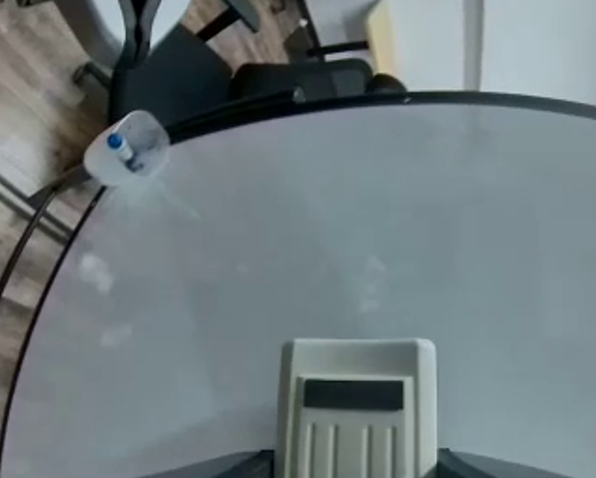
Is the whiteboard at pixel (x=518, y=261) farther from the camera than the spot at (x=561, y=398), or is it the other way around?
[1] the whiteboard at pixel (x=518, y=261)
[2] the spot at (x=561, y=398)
[1]

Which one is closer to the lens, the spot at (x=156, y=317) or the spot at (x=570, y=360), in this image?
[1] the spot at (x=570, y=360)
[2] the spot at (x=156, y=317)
[1]

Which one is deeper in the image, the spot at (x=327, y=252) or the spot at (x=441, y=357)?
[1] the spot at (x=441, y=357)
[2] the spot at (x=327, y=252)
[2]

